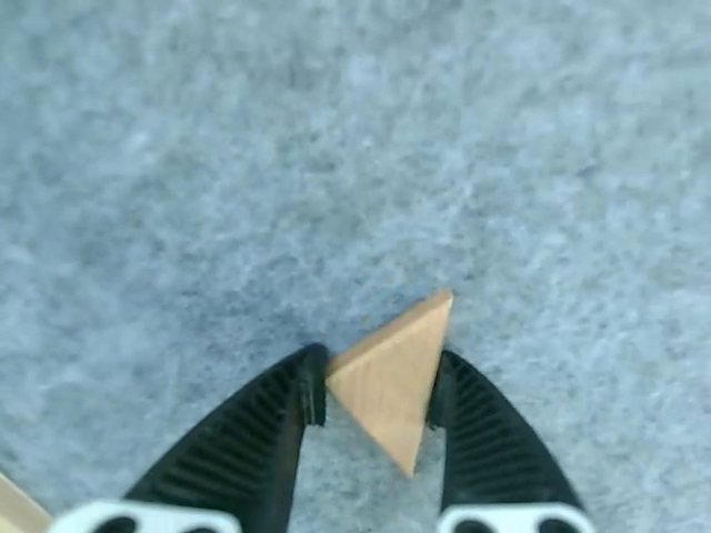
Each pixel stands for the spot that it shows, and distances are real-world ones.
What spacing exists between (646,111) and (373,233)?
0.05 metres

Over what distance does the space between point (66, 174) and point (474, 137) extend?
0.07 meters

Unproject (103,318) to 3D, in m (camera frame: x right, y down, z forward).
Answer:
(-0.055, 0.011, 0.105)

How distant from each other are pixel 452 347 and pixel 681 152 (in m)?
0.06

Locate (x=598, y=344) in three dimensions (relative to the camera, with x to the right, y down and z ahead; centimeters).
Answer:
(4.8, 1.6, 10.6)

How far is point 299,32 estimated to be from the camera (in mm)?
80

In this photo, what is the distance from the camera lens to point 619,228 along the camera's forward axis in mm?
94

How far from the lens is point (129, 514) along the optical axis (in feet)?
0.24

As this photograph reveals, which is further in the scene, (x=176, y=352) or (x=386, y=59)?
(x=176, y=352)

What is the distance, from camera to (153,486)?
81mm

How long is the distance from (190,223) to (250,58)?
0.03 m

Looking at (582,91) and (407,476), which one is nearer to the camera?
(582,91)

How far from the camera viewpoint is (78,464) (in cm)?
12.5

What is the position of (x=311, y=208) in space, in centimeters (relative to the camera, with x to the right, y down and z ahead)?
(-1.1, -1.1, 9.3)

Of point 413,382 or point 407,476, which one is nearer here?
point 413,382

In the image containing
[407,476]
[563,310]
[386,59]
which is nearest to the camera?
[386,59]

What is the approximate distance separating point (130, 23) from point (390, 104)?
44 mm

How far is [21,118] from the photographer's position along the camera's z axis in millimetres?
87

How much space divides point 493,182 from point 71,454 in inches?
4.66

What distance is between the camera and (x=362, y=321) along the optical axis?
10.5 cm

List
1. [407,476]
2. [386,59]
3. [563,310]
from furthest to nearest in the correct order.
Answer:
[407,476] > [563,310] > [386,59]

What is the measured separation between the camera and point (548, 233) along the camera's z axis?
0.09 meters

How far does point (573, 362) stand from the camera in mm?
108
